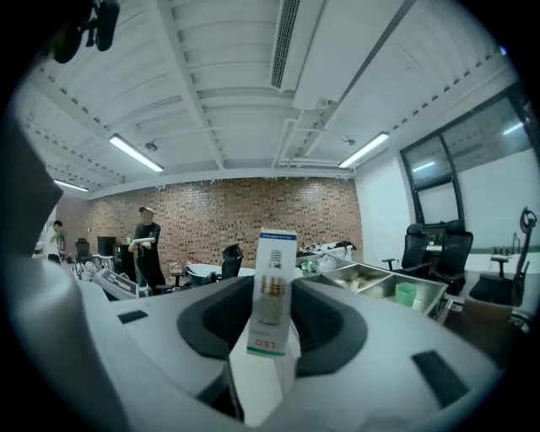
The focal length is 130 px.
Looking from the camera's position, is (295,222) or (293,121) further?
(295,222)

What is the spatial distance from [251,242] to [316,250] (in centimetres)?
134.2

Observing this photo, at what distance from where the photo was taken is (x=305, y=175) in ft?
9.012

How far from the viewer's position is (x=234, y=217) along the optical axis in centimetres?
259.3

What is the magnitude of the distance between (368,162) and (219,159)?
131.56 inches

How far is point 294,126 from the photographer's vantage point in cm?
142.7

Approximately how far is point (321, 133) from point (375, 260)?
292.1 cm

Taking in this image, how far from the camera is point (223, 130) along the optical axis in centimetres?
176.1

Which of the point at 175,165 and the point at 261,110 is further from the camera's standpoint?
the point at 175,165

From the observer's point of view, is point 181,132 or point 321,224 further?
point 321,224

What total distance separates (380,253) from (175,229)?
458.3 centimetres

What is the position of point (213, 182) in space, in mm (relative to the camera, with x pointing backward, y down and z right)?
(-2633, -677, -1270)

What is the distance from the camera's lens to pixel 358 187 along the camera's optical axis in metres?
2.870

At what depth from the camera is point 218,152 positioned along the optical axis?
2.205m

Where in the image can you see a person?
[144,245]

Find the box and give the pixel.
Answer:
[272, 287]

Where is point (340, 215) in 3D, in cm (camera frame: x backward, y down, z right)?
(-280.7, 5.9, 168.2)

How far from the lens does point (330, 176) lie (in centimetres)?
286.0

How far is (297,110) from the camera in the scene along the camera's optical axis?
4.758 feet
